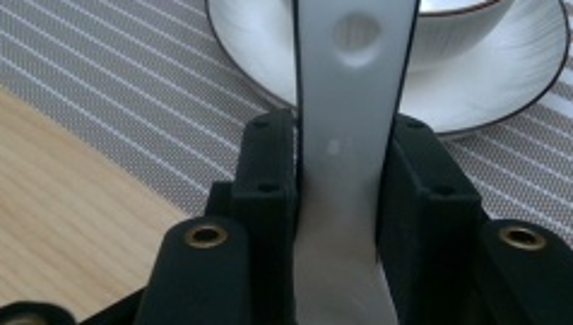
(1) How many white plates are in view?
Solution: One
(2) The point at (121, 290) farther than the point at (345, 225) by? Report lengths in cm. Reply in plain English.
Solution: By about 11.0 cm.
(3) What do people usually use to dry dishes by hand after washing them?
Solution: A tea towel
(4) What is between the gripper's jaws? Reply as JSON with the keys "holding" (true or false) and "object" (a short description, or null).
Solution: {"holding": true, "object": "flat, pale grey object with a round mark near the top"}
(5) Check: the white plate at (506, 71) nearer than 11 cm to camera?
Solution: No
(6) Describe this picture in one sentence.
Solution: A black gripper holds a flat, pale grey object in front of white dark-rimmed dishes on a striped grey mat, with light wood at the left.
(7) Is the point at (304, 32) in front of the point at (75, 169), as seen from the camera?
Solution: Yes
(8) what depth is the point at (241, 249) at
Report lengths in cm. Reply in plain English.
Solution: 6.9 cm or so.
